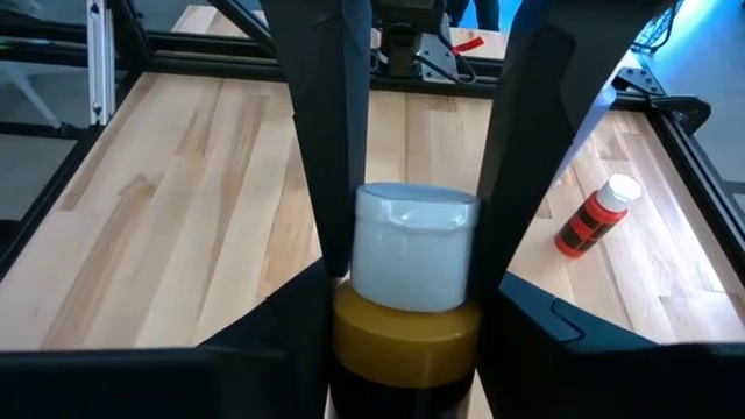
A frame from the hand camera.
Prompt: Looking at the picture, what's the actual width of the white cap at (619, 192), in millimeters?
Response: 34 mm

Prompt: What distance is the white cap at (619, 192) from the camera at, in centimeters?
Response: 32.3 cm

